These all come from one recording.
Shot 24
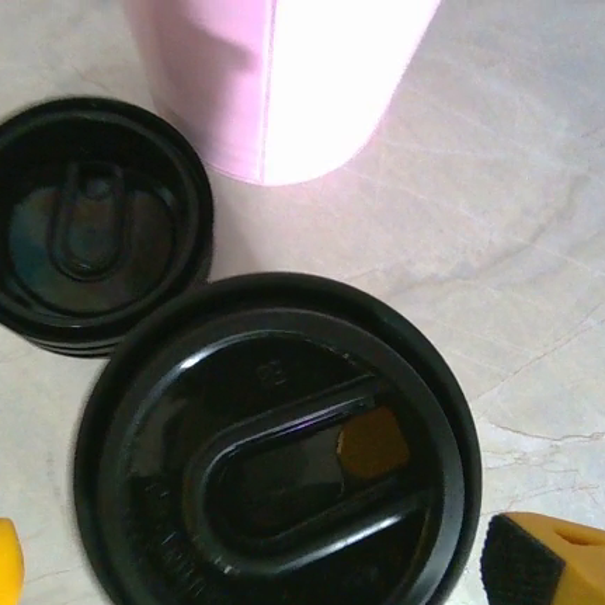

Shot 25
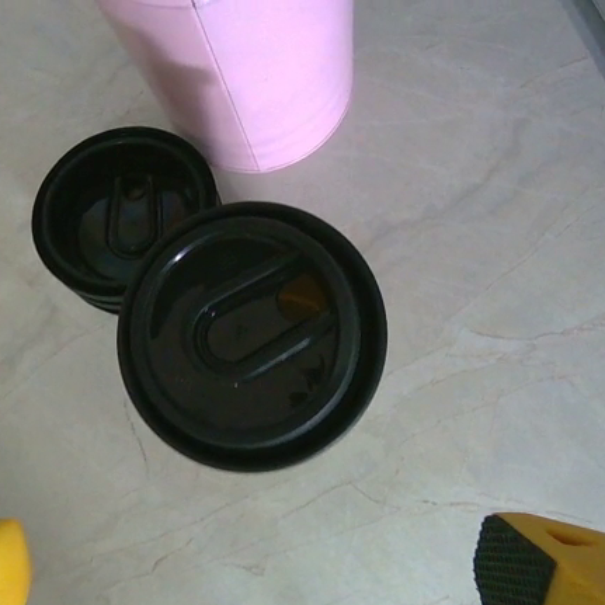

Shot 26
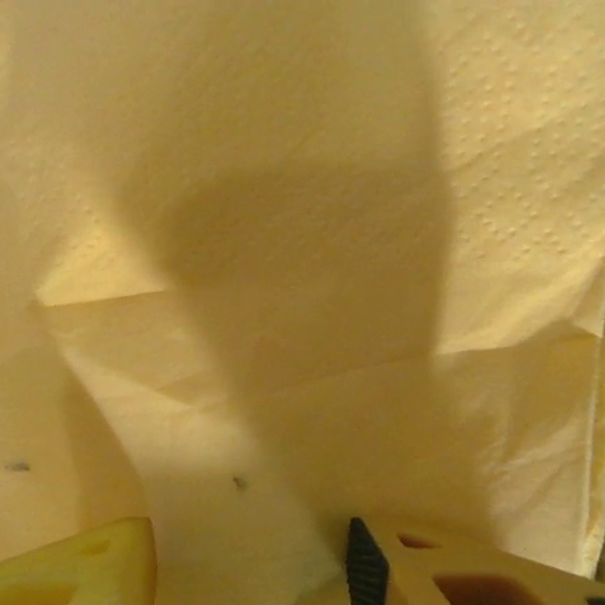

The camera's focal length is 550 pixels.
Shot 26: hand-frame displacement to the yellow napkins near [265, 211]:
0 centimetres to the right, 6 centimetres up and 0 centimetres forward.
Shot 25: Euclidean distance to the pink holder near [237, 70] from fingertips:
18 centimetres.
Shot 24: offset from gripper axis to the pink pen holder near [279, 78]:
1 centimetre to the right and 7 centimetres up.
